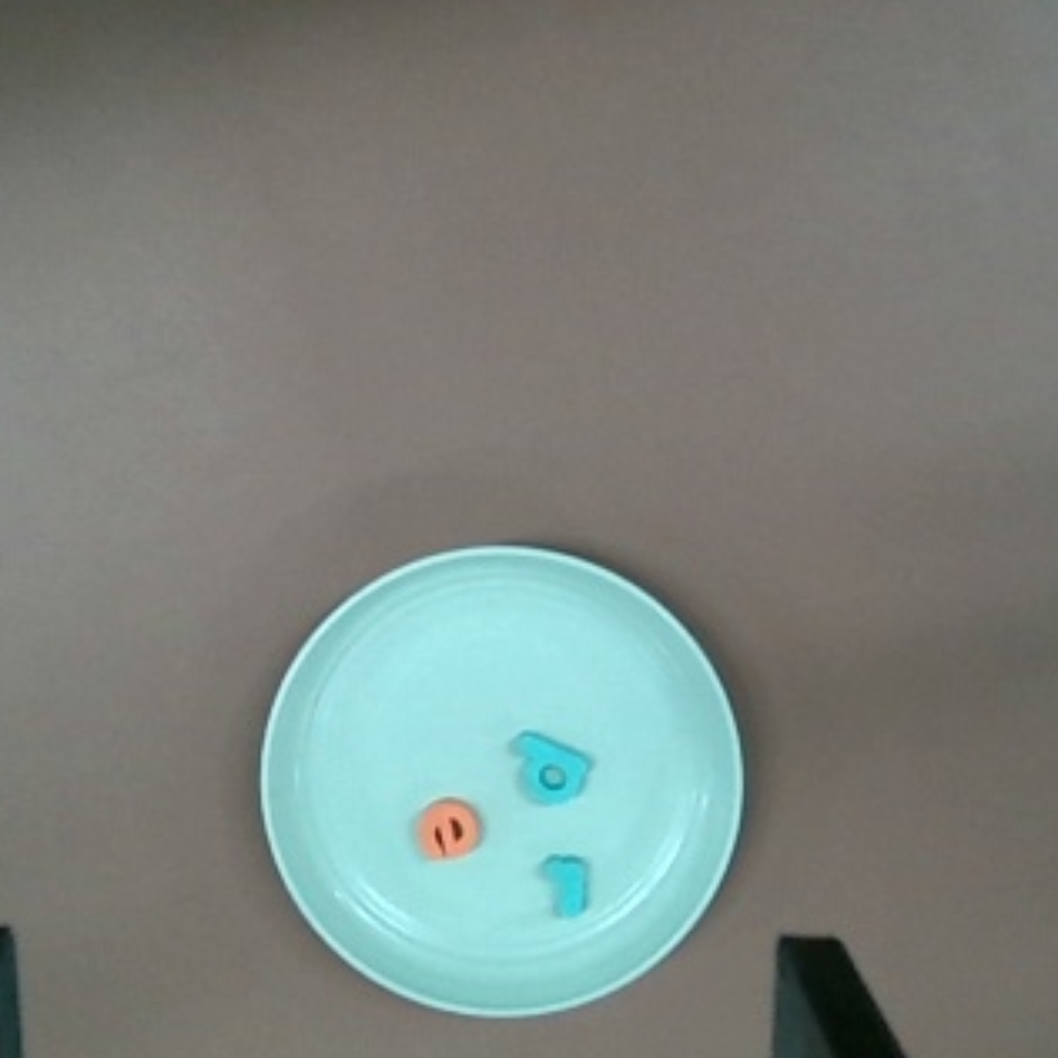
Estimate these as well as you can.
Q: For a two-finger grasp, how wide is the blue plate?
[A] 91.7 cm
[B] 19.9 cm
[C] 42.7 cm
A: B
